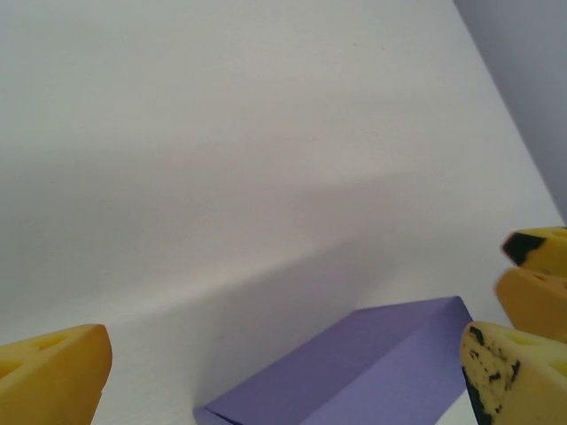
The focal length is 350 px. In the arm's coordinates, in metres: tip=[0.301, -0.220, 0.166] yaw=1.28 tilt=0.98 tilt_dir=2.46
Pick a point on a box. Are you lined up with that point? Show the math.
Box: pixel (372, 363)
Where the gripper would land if it went straight down: (167, 354)
Offset right in the image ≈ 0.081 m
Offset up in the image ≈ -0.005 m
Image right, in the arm's axes = (cos(yaw), sin(yaw)) = (cos(1.28), sin(1.28)) = (0.287, 0.958)
Image up, in the arm's axes = (-sin(yaw), cos(yaw)) = (-0.958, 0.287)
Move = offset right · image right + offset up · image up = 0.081 · (0.287, 0.958) + (-0.005) · (-0.958, 0.287) = (0.028, 0.076) m
Goal = tip + move = (0.301, -0.220) + (0.028, 0.076) = (0.329, -0.144) m
Length of the move = √(0.028² + 0.076²) = 0.081 m
Lined up (within 0.02 m)? 0.081 ≥ 0.02, so no
